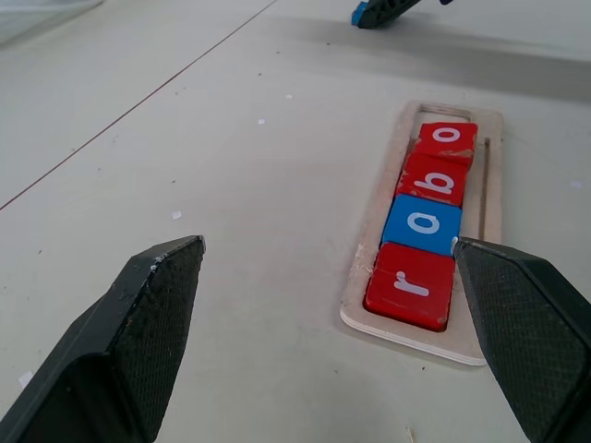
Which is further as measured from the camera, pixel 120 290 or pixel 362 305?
pixel 362 305

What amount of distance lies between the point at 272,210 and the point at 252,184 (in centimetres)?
2.4

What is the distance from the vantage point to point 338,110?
0.816ft

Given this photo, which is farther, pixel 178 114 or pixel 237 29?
pixel 237 29

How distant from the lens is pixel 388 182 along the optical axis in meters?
0.20

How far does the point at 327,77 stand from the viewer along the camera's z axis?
0.28m

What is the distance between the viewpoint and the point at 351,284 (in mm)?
158

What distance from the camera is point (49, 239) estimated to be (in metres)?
0.19

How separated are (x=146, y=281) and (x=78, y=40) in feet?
1.20

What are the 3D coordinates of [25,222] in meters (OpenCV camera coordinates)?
(-0.147, 0.000, 0.195)

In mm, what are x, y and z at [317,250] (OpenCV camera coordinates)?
(11, 13, 176)

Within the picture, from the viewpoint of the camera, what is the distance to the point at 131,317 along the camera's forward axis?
0.204 feet

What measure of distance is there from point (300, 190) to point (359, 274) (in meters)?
0.06

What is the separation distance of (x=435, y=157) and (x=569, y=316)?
5.88 inches

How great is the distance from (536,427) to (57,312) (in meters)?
0.18

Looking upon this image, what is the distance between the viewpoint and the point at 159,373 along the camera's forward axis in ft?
0.23

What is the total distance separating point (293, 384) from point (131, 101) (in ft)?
0.74

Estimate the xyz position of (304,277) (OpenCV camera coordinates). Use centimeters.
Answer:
(0.4, 2.5, 16.7)

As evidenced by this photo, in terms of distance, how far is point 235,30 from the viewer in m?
0.33

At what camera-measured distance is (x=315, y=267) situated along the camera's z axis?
170 millimetres

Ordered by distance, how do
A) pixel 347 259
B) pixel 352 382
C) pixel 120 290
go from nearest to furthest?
pixel 120 290 → pixel 352 382 → pixel 347 259

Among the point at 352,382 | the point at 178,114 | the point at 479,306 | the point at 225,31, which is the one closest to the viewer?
the point at 479,306

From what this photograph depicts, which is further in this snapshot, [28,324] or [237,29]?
[237,29]
